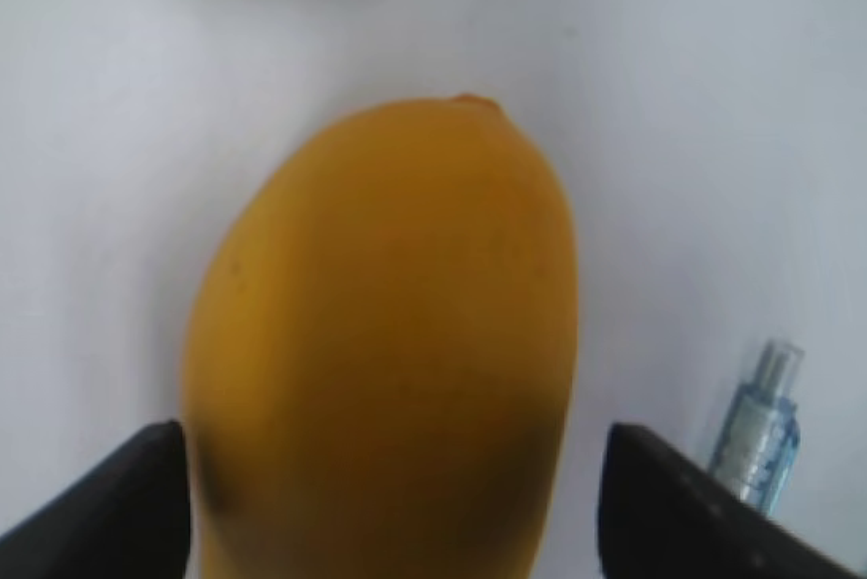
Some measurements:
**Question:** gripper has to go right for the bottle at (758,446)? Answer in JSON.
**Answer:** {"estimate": true}

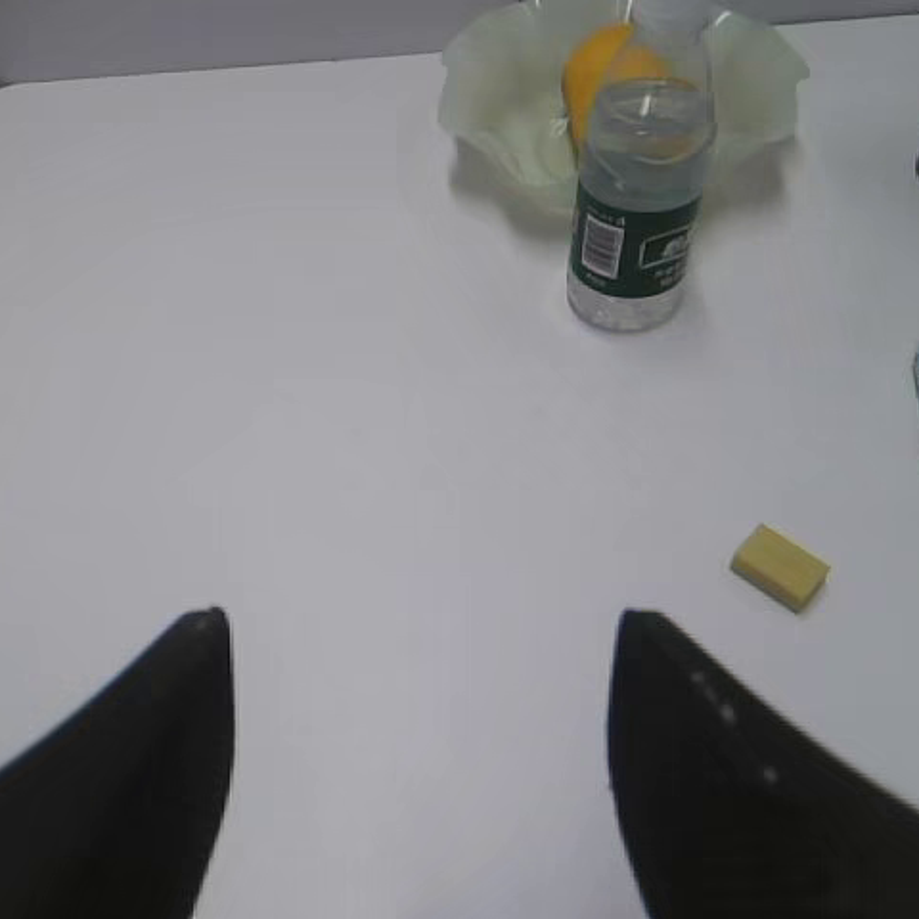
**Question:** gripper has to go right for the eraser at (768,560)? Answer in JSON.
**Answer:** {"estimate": true}

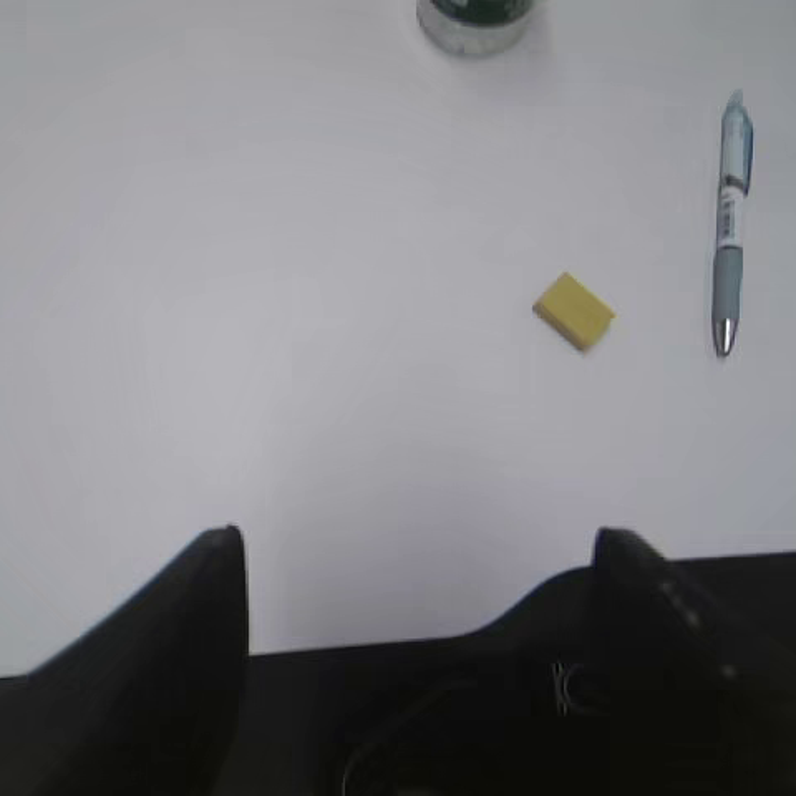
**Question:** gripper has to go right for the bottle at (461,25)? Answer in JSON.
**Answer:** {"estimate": true}

